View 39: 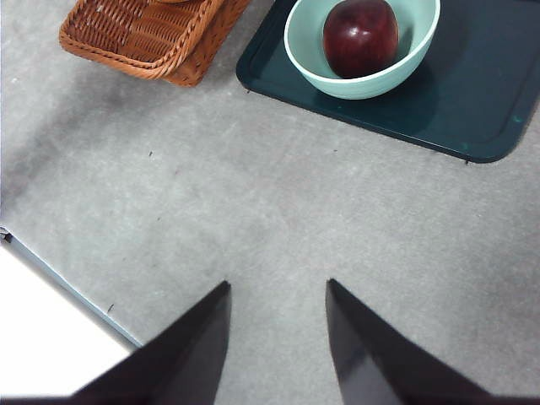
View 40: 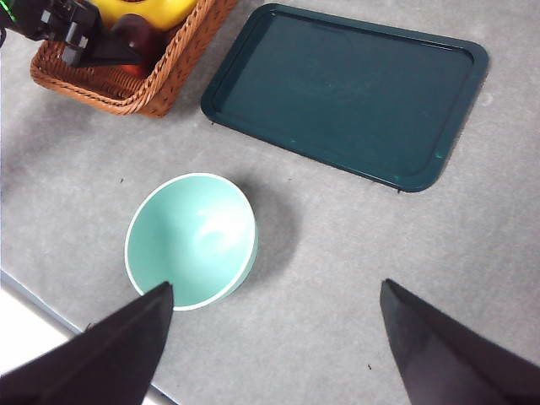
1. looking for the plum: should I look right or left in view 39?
right
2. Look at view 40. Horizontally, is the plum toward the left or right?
left
